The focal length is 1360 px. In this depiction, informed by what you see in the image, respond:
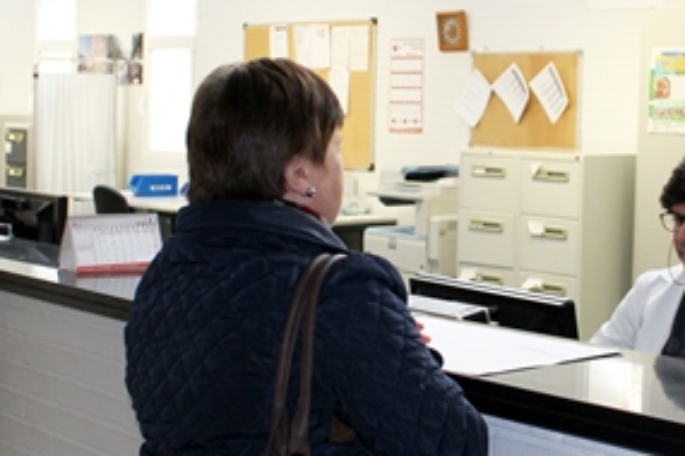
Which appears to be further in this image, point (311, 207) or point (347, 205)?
point (347, 205)

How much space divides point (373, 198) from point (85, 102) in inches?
122

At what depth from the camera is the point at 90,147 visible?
10862mm

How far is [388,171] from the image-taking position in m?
7.89

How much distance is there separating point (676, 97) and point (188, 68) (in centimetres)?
509

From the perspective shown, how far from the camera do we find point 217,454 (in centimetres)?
166

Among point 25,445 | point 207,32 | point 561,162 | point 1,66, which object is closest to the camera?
point 25,445

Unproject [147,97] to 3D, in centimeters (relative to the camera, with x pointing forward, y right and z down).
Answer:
(1079, -151, -102)

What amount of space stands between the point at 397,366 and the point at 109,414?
1.36 meters

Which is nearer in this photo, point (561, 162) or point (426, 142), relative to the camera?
point (561, 162)

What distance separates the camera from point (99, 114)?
1090 cm

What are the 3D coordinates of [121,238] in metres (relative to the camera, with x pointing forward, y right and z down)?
(3.14, -0.50, 0.02)

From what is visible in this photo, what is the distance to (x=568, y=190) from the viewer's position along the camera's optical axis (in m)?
6.27

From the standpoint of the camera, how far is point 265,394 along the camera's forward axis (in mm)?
1595

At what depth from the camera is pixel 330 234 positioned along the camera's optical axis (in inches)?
66.7

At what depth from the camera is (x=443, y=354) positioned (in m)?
2.13

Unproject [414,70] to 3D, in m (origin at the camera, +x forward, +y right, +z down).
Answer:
(8.33, 0.44, -0.97)

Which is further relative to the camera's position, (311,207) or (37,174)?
(37,174)

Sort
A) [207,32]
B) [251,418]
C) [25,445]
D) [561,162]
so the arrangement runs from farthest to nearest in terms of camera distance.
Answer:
1. [207,32]
2. [561,162]
3. [25,445]
4. [251,418]

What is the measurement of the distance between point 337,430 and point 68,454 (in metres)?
1.46

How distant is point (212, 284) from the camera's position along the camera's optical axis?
1.64 metres

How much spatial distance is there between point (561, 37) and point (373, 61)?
5.37 feet

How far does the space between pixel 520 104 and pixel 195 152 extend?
6.00 meters
